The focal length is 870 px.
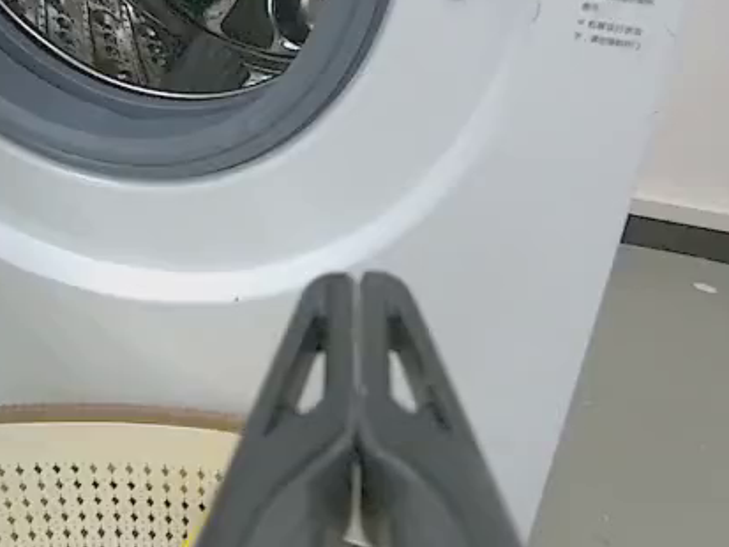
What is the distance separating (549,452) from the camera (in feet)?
1.783

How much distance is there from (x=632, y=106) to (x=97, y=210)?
32.7 cm

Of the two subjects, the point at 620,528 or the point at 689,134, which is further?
the point at 689,134

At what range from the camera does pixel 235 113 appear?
0.478m

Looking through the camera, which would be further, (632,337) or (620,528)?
(632,337)

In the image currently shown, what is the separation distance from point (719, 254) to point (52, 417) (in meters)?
0.754

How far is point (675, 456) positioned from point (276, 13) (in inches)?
22.03

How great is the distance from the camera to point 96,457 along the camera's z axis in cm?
60.3

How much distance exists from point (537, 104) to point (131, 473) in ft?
1.275

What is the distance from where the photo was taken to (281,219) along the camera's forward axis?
0.507m

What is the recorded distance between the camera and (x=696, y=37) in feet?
2.819

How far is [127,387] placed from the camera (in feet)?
2.004

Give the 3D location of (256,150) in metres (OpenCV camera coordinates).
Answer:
(-0.061, -0.069, 0.484)

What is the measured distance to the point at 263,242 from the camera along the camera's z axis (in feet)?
1.704

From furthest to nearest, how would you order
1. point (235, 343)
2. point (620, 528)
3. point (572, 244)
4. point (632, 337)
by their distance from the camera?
point (632, 337)
point (620, 528)
point (235, 343)
point (572, 244)

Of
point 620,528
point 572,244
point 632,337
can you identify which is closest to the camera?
point 572,244

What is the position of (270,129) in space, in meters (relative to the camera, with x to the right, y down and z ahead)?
(-0.052, -0.079, 0.474)

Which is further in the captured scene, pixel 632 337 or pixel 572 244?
pixel 632 337

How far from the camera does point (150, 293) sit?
551 millimetres

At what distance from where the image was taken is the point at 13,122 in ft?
1.702

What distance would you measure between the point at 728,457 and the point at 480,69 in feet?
1.743

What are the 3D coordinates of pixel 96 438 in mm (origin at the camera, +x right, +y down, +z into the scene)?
(-185, 114, 595)

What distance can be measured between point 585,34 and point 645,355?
0.576 m
